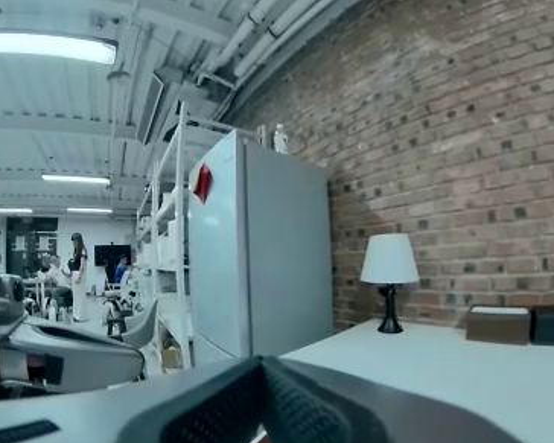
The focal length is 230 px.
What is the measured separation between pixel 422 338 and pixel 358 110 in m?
1.099

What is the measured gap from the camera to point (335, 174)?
1235 mm

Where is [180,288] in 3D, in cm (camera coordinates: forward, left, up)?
(112.8, 51.6, -35.4)

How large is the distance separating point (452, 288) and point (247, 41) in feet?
7.203

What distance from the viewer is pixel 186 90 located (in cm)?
189.8

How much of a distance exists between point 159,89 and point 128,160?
235.7 cm

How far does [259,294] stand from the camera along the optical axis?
0.812 m

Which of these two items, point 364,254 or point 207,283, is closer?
point 207,283

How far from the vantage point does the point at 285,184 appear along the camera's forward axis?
0.981 meters

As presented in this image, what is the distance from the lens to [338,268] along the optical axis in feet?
3.806

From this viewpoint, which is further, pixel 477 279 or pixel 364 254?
pixel 364 254

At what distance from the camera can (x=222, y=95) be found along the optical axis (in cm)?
206.0

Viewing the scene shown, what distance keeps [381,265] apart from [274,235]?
0.413 meters

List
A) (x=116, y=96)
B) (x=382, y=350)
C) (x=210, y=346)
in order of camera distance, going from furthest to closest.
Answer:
(x=116, y=96), (x=210, y=346), (x=382, y=350)

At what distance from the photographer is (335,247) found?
3.910ft

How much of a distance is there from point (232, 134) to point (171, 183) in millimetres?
1553

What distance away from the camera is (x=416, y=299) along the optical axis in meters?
0.837

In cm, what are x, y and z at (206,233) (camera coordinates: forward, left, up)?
(97.8, 31.1, -5.2)

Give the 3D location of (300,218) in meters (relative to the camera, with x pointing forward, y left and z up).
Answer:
(1.015, -0.105, 0.014)

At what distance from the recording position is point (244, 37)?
1371 millimetres

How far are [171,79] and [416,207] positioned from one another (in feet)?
7.306

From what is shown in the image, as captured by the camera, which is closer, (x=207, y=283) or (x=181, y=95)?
(x=207, y=283)

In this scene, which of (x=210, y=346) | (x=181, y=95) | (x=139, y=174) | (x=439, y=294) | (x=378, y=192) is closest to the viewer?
(x=439, y=294)
